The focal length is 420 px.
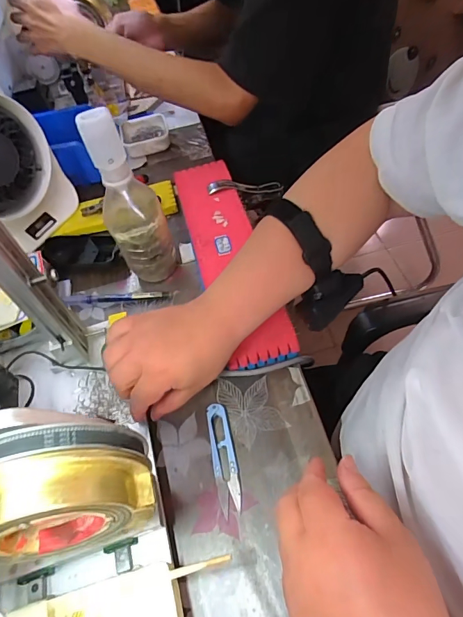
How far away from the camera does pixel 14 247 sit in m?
0.356

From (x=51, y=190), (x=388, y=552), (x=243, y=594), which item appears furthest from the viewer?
(x=51, y=190)

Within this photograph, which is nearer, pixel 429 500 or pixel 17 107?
pixel 429 500

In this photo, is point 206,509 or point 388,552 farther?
point 206,509

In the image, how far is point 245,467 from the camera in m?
0.396

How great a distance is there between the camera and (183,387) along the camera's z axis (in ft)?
1.245

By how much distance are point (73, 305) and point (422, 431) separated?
0.419 m

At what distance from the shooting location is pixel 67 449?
0.223 meters

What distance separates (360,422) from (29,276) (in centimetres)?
33.0

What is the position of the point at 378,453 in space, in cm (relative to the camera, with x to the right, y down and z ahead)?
(11.7, 11.5, 33.3)

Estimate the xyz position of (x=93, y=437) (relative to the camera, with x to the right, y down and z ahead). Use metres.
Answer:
(-0.078, 0.073, 0.237)

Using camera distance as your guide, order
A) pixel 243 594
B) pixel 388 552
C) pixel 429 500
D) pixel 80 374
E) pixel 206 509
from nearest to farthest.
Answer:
pixel 388 552 < pixel 429 500 < pixel 243 594 < pixel 206 509 < pixel 80 374

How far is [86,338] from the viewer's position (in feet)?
1.546

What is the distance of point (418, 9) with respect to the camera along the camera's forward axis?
2.841ft

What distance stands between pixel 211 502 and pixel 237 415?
8.5cm

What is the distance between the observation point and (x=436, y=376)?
299mm

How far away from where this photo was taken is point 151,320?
1.283ft

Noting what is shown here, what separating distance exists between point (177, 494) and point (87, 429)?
0.195m

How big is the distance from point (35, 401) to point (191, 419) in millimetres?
167

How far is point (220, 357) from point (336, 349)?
0.248m

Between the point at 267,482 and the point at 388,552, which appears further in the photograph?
the point at 267,482

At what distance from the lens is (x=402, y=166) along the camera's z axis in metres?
0.334

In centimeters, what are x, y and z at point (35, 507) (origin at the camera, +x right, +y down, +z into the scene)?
(-10.0, 10.1, 21.3)
